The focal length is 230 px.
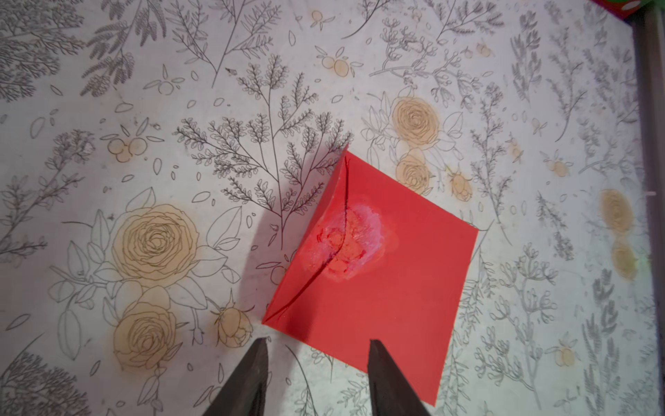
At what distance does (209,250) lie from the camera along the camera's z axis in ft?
0.389

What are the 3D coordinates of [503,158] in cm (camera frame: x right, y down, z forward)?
(13.6, -4.1, 17.6)

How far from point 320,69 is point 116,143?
0.123 meters

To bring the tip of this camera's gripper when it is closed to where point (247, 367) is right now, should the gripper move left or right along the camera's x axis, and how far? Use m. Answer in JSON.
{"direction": "left", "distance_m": 0.025}

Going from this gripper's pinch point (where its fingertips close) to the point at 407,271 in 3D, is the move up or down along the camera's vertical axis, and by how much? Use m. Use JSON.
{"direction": "up", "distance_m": 0.021}

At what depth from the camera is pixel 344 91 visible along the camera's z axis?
155mm

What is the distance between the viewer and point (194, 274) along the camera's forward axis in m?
0.115

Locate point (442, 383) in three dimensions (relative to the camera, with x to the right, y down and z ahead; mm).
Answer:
(68, 90, 133)

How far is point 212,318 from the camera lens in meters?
0.113

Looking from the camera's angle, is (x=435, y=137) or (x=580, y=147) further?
(x=580, y=147)

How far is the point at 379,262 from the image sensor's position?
125mm

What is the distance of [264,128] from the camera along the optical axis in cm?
13.8

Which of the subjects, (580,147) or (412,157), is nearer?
(412,157)

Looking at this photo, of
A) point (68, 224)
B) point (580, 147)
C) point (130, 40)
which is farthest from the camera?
point (580, 147)

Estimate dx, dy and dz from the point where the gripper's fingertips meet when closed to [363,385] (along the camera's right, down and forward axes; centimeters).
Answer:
(2.1, 3.3, 2.7)

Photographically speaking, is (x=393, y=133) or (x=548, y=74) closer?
(x=393, y=133)

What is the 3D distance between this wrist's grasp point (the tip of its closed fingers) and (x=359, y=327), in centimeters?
2.9

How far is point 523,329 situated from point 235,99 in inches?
8.98

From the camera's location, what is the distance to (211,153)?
128mm

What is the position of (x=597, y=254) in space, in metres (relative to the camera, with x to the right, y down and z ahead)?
(0.213, 0.028, 0.180)

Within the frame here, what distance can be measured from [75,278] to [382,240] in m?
0.146

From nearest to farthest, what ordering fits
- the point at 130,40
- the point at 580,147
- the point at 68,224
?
the point at 68,224
the point at 130,40
the point at 580,147

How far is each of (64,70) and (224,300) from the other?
0.139 metres

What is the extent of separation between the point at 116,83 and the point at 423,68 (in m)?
0.196

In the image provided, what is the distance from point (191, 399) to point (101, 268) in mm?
70

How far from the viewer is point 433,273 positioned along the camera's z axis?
5.36 inches

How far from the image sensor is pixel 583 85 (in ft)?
0.705
